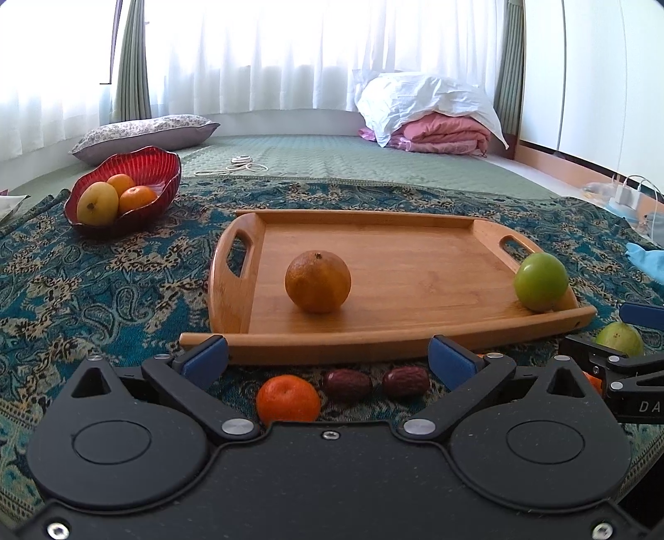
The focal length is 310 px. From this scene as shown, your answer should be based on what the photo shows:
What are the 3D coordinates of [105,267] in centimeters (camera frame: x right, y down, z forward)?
(-27.2, 0.7, 30.3)

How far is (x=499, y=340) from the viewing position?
0.221 m

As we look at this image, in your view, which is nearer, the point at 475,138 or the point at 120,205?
the point at 120,205

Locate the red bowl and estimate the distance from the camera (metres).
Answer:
(145, 170), 0.497 metres

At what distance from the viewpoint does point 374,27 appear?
1357 millimetres

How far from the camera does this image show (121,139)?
1004 millimetres

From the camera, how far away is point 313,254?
0.243m

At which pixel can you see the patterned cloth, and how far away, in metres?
[104, 291], 0.266 metres

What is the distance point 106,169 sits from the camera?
464 millimetres

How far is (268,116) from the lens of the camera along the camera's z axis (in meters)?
1.582

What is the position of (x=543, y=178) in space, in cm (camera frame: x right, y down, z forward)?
(97.9, -38.5, 114.2)

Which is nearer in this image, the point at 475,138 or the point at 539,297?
the point at 539,297

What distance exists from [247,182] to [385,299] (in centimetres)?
46.6

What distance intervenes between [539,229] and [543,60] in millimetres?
1428

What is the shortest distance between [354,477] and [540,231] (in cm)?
60.7

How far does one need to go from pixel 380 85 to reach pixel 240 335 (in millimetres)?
1552

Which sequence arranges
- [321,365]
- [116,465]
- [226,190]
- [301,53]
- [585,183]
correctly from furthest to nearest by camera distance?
[301,53] → [585,183] → [226,190] → [321,365] → [116,465]

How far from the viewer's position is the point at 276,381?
0.164m

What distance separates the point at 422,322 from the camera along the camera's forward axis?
9.89 inches
